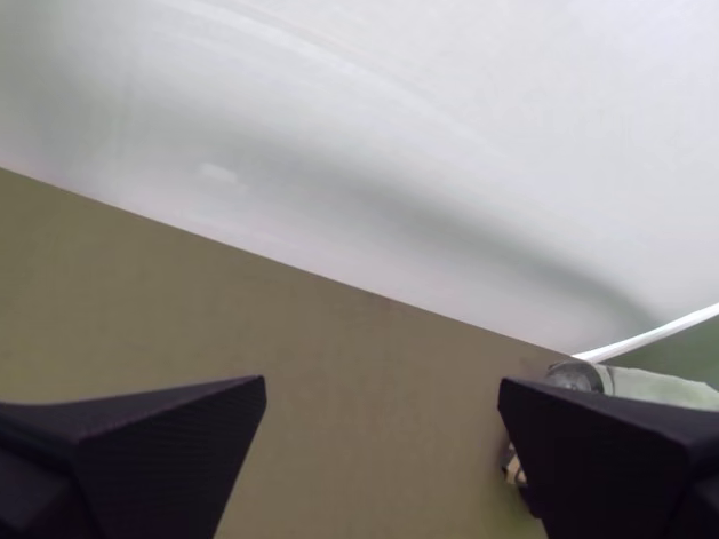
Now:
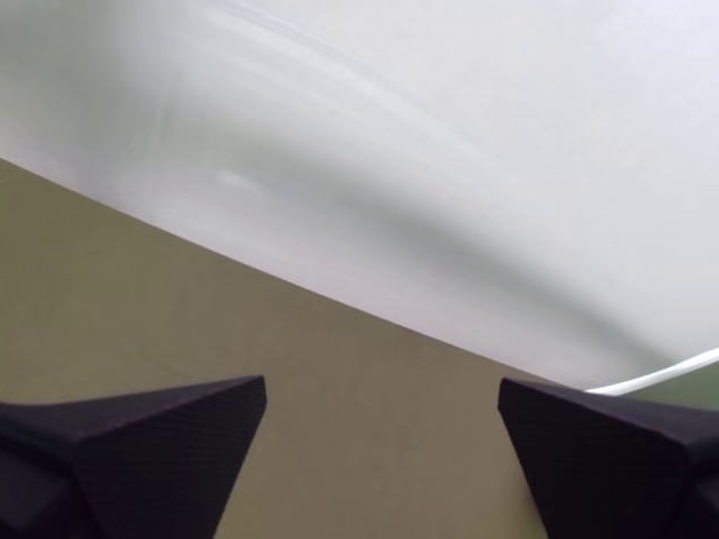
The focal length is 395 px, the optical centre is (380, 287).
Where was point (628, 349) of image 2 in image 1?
[610, 310]
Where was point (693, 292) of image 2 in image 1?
[671, 247]
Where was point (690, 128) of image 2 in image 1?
[649, 69]
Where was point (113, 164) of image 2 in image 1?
[74, 150]
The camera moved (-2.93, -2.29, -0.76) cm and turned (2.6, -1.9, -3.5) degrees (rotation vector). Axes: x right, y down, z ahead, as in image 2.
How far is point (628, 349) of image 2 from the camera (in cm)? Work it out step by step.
In image 1: (610, 310)
Lens distortion: too large to triangulate
Estimated depth ≈ 78.2 cm
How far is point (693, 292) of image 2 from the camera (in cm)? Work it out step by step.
In image 1: (671, 247)
Lens distortion: too large to triangulate
Estimated depth ≈ 54.5 cm
